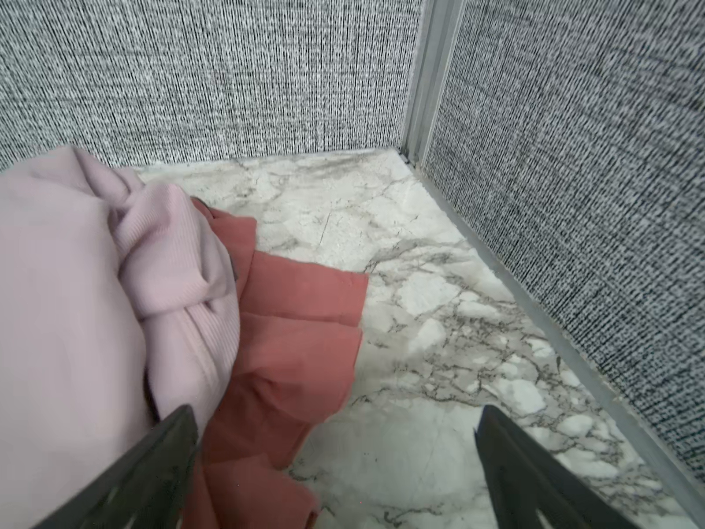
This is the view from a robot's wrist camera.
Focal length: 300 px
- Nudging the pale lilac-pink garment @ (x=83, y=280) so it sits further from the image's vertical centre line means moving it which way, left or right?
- left
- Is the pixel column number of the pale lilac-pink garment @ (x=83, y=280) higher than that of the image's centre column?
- no
